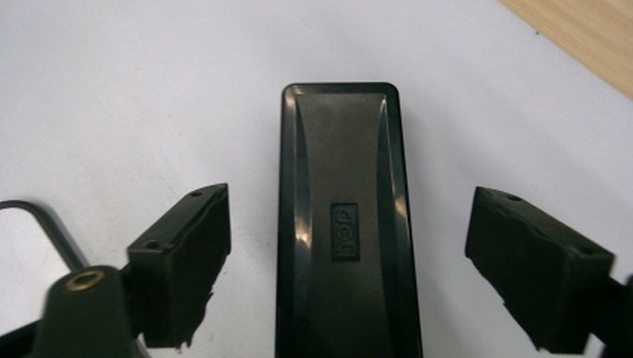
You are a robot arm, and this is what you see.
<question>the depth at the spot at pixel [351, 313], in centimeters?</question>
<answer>Maybe 10.9 cm.</answer>
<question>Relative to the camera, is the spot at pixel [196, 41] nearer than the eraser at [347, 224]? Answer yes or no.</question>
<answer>No.</answer>
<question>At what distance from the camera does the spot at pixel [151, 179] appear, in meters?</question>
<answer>Roughly 0.155 m.</answer>
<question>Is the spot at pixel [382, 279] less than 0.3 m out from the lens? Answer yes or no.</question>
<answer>Yes.</answer>
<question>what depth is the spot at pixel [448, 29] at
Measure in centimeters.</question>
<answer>Its depth is about 17.8 cm.</answer>
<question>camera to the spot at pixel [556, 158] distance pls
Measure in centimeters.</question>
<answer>Somewhere near 15.6 cm.</answer>
